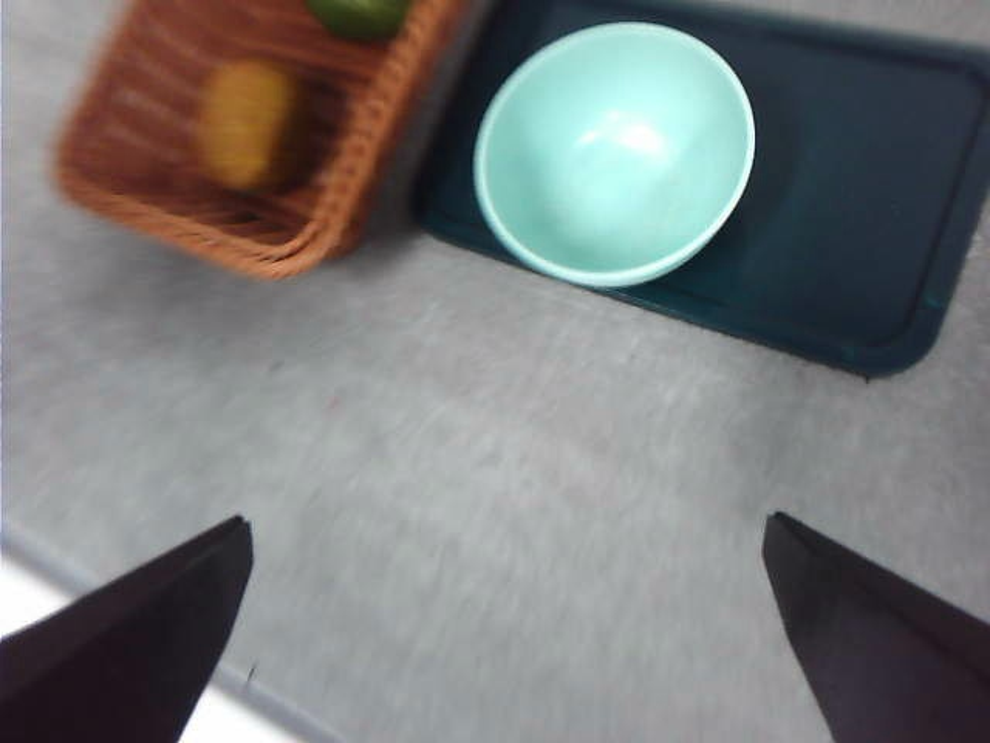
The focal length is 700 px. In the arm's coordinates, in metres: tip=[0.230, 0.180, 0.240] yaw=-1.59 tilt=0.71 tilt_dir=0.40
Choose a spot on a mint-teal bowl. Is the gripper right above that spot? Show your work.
Mint-teal bowl: at (616, 146)
Going straight down, the gripper lands at: (659, 556)
Error right in the image: about -0.010 m
Error up in the image: about 0.200 m
Image right, in the arm's axes = (cos(yaw), sin(yaw)) = (cos(-1.59), sin(-1.59)) = (-0.019, -1.000)
Image up, in the arm's axes = (-sin(yaw), cos(yaw)) = (1.000, -0.019)
Move = error right * image right + error up * image up = -0.010 * (-0.019, -1.000) + 0.200 * (1.000, -0.019) = (0.200, 0.006) m
Goal = tip + move = (0.230, 0.180) + (0.200, 0.006) = (0.430, 0.186) m
Length of the move = sqrt(0.200^2 + 0.006^2) = 0.200 m
Lined up (within 0.02 m)? 0.200 >= 0.02, so no
